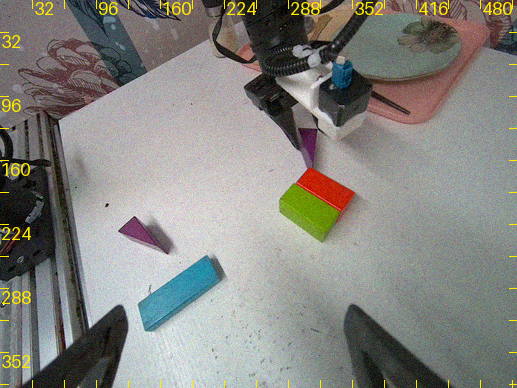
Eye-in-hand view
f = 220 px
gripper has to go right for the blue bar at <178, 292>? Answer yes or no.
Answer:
no
